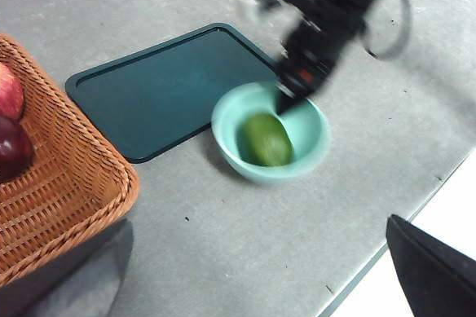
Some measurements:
### Sideways move to line up with the dark purple fruit, please. In m, please. Answer in JSON. Positive means left.
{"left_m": 0.232}

### What's the forward offset of the teal bowl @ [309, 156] from the fingertips along the tool axis? In m, please. Answer in JSON.
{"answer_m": 0.270}

### Tell me how much farther the gripper must advance to line up with the dark purple fruit. In m, please. Answer in JSON.
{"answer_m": 0.210}

### remaining TCP advance to the dark tray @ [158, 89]? In m, please. Answer in JSON.
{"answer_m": 0.372}

### does the red apple fall within 0.3 m of gripper tips
Answer in JSON.
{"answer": false}

### whats the distance to the wicker basket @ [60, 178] from the gripper fingers
In m, please. Answer in JSON.
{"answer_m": 0.327}

### How far away from the fingertips is the dark green avocado? In m, please. Answer in JSON.
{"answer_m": 0.283}

### Which way to the teal bowl from the tool tip, left or right? Answer in JSON.
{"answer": "right"}

